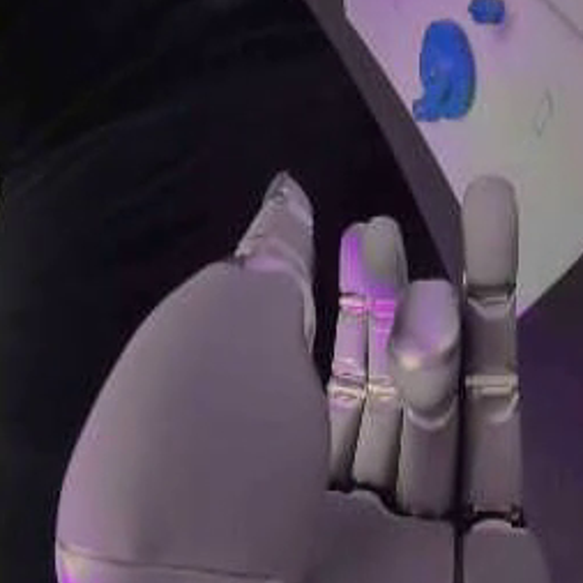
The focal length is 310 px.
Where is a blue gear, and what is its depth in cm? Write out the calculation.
Pixel: (441, 67)
Edge pixels: (441, 119), (454, 23)
Size in the image = √((454 − 441)² + (119 − 23)²) = 97 px
Physical size ≈ 5.8 cm
Distance = focal length × physical size ÷ size in the image = 310 × 5.8 ÷ 97 = 18.5 cm
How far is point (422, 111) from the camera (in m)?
0.216
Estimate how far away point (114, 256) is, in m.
0.776
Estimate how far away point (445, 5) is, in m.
0.159
